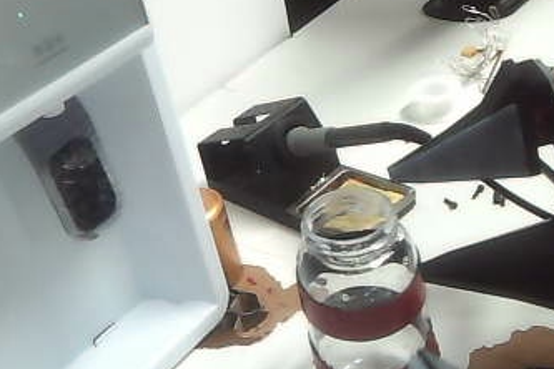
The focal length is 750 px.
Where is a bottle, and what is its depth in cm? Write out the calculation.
Location: (360, 280)
Edges: (309, 317), (424, 293)
Apparent size = √((424 − 309)² + (317 − 293)²) = 117 px
True size ≈ 5.7 cm
Distance from the camera = focal length × true size / apparent size = 750 × 5.7 / 117 = 36.5 cm
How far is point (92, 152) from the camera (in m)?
0.407
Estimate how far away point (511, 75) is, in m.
0.366
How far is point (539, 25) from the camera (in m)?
0.717
